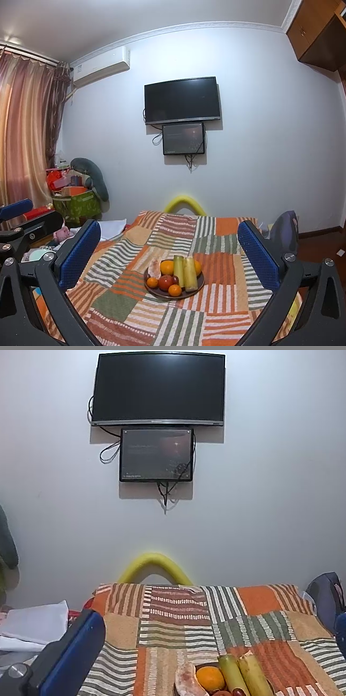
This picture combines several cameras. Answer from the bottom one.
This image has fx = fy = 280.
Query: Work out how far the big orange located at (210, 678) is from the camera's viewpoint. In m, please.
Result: Approximately 0.456 m.
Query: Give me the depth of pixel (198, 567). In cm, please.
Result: Approximately 163.2 cm.
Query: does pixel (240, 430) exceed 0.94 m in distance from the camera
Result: Yes.
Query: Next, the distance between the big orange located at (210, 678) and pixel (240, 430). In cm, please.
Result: Approximately 138.0 cm.
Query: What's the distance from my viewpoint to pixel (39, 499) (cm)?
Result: Approximately 153.9 cm.
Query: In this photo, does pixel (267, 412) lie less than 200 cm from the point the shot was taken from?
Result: Yes.
